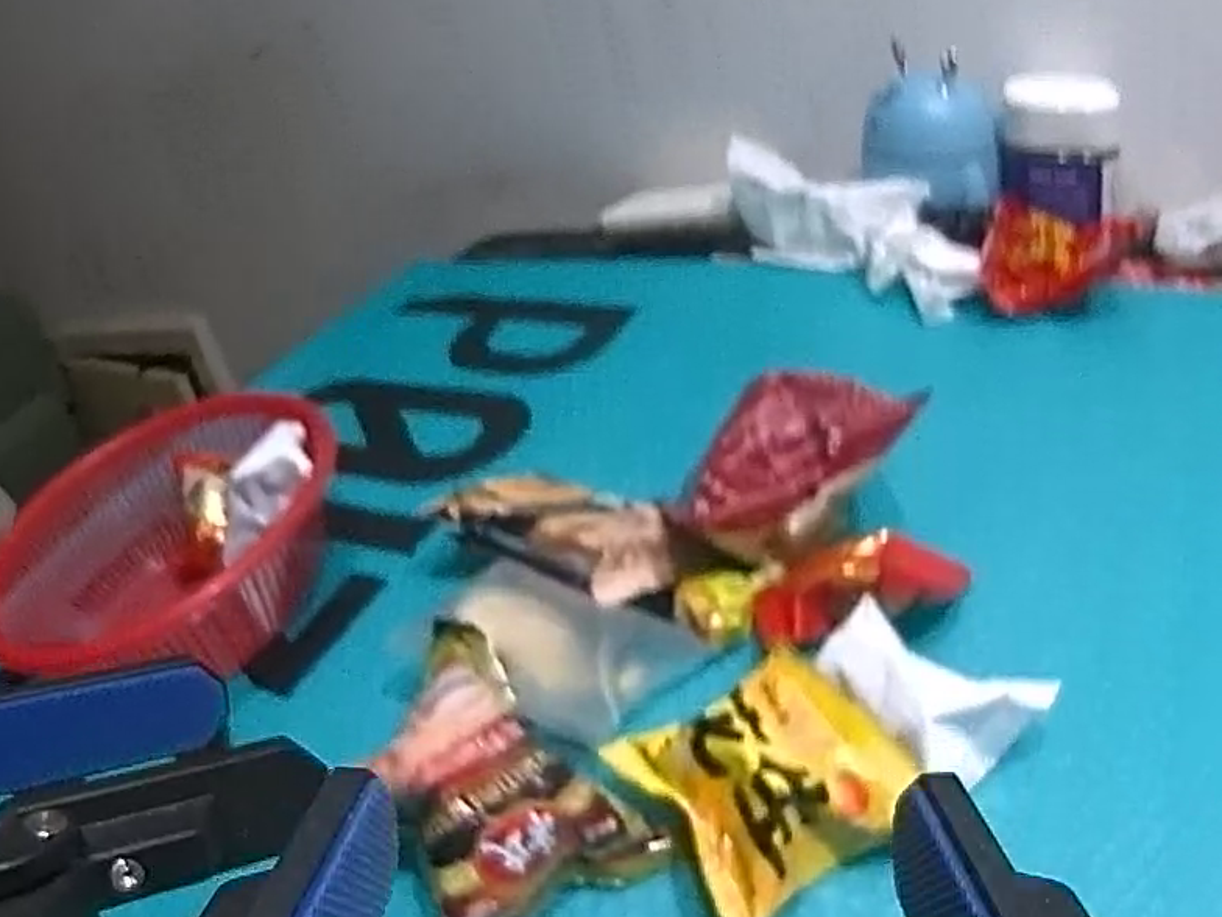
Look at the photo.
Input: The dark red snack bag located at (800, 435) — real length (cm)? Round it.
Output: 7 centimeters
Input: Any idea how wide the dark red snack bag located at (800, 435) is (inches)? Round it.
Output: 2 inches
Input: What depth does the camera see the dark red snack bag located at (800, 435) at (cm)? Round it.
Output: 32 centimeters
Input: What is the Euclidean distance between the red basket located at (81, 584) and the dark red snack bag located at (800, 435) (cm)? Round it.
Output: 35 centimeters
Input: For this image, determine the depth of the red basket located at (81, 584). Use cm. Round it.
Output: 42 centimeters
